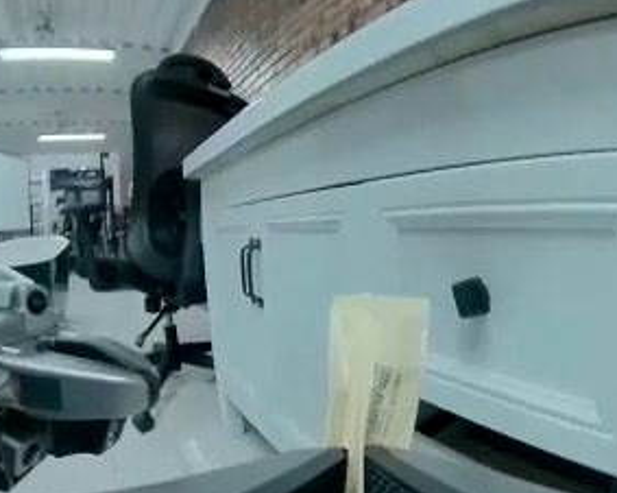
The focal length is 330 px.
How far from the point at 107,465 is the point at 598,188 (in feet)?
4.230

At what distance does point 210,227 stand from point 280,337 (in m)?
0.394

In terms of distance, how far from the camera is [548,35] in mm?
176

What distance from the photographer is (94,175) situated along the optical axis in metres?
4.260

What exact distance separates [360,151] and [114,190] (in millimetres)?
4829

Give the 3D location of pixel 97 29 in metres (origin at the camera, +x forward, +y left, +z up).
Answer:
(3.058, 2.328, 2.385)

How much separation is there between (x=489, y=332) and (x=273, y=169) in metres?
0.404

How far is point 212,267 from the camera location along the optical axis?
2.758ft

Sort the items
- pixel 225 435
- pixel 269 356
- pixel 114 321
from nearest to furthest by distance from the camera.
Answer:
pixel 269 356 < pixel 225 435 < pixel 114 321

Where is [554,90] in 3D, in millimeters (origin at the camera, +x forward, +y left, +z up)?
(178, -161, 111)

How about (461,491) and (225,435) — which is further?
(225,435)

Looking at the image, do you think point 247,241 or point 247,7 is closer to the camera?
point 247,241

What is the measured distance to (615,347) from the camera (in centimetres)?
14.6

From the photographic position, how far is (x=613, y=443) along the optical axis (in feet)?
0.453

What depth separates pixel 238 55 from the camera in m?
1.787

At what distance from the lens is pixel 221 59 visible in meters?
2.023

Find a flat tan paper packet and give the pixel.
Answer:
[376,354]

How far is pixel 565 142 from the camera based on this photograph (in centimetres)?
17.5
